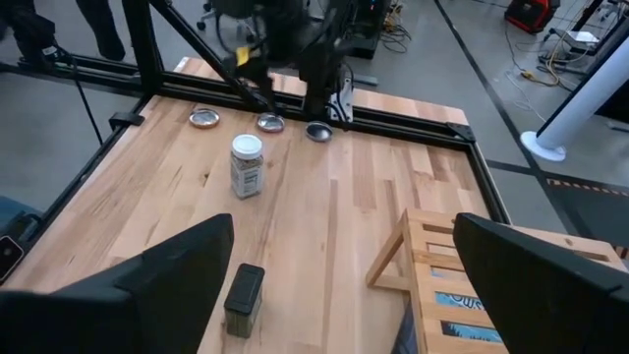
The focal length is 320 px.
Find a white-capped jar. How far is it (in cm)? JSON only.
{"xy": [248, 160], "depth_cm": 48.6}
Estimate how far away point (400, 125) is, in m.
0.761
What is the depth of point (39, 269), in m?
0.415
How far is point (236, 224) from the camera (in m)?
0.511
